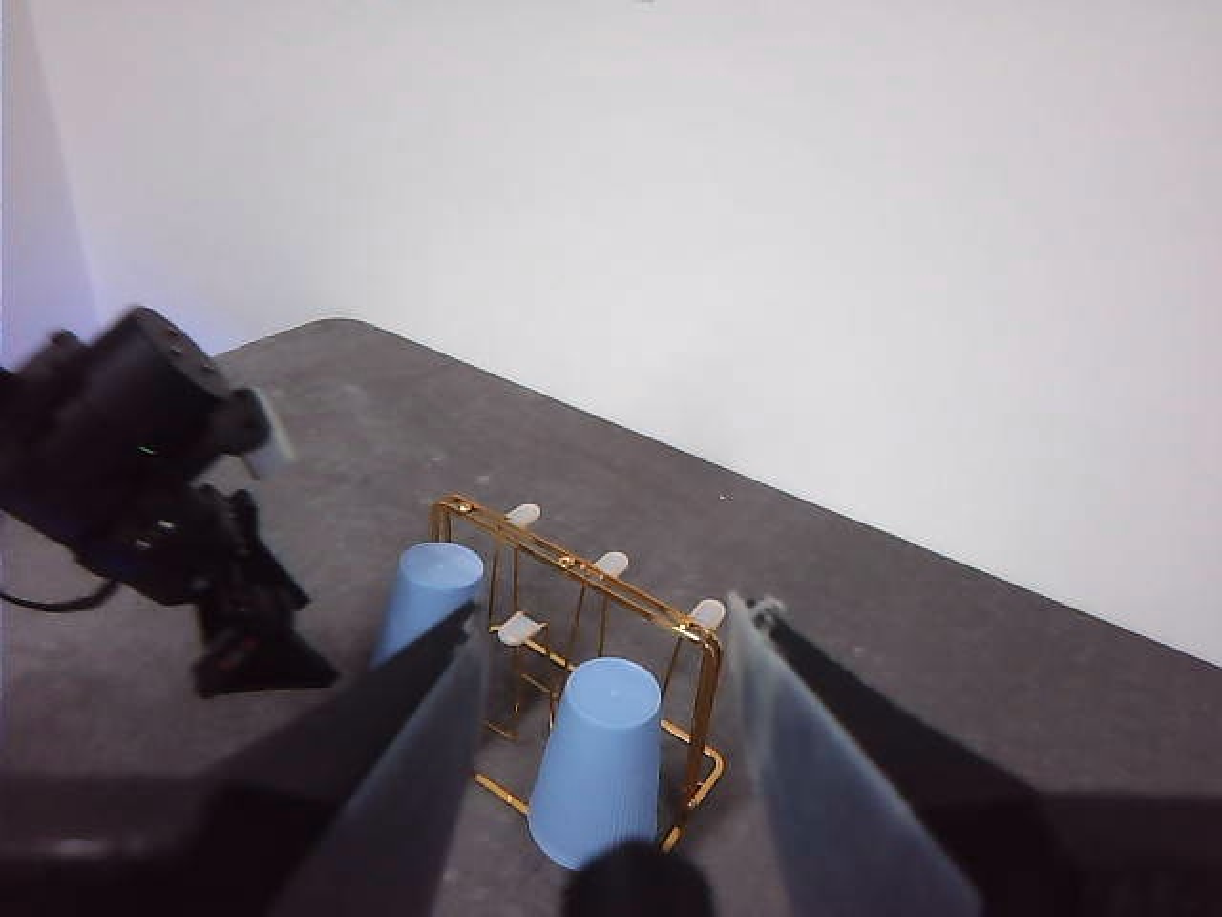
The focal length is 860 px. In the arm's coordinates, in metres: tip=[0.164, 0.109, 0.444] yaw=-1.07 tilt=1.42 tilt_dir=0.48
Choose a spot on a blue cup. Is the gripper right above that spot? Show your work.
Blue cup: at (596, 784)
Where the gripper would land: (578, 862)
Error right in the picture ~ 0.029 m
Error up in the picture ~ 0.227 m
Picture right, in the arm's axes = (cos(yaw), sin(yaw)) = (cos(-1.07), sin(-1.07)) = (0.480, -0.877)
Picture up, in the arm's axes = (-sin(yaw), cos(yaw)) = (0.877, 0.480)
Move = error right * picture right + error up * picture up = 0.029 * (0.480, -0.877) + 0.227 * (0.877, 0.480) = (0.213, 0.084) m
Target = tip + move = (0.164, 0.109) + (0.213, 0.084) = (0.377, 0.193) m
Distance to move = sqrt(0.213**2 + 0.084**2) = 0.229 m
Lined up (within 0.02 m)? 0.229 >= 0.02, so no
